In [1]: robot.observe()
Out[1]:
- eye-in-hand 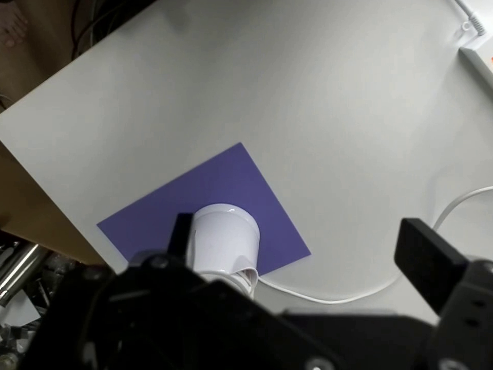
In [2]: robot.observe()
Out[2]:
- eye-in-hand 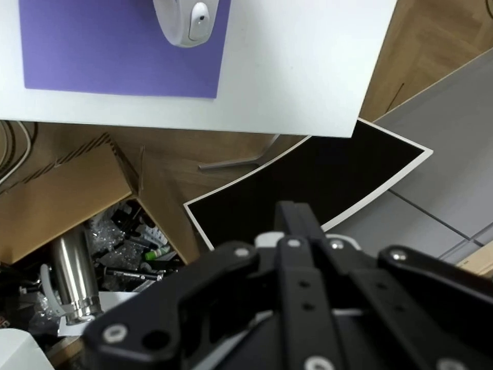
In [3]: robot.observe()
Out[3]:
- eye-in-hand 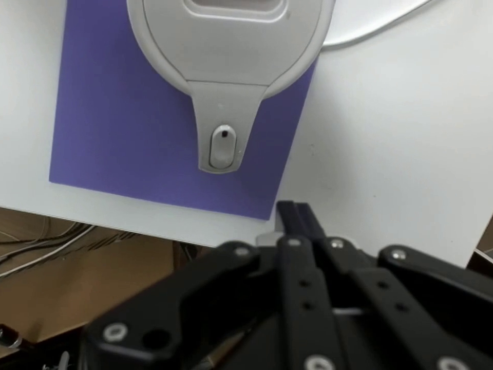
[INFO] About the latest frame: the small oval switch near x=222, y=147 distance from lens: 0.251 m
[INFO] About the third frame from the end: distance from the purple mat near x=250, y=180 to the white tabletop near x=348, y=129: 0.180 m
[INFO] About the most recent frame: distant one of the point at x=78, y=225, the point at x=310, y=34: the point at x=78, y=225
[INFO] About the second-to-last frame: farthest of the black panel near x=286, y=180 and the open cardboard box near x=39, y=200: the black panel
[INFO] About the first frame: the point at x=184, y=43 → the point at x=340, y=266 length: 0.486 m
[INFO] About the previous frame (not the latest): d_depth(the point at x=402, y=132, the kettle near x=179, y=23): 1.225 m
